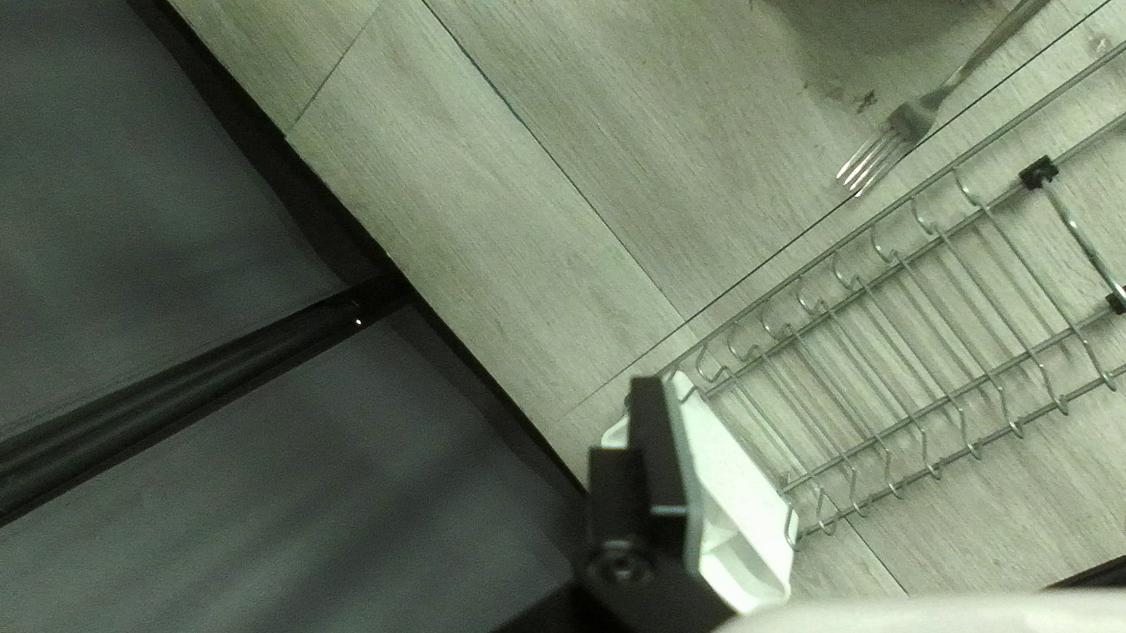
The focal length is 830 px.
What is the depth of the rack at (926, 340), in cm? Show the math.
Actual span ≈ 16.5 cm
Opposite edges: (933, 174), (1087, 392)
Span in the image = √((1087 - 933)² + (392 - 174)²) = 267 px
Depth = focal length × actual span / span in the image = 830 × 16.5 / 267 = 51.3 cm
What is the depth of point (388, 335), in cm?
72.1
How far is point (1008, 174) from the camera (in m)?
0.48
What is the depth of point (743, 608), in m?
0.55
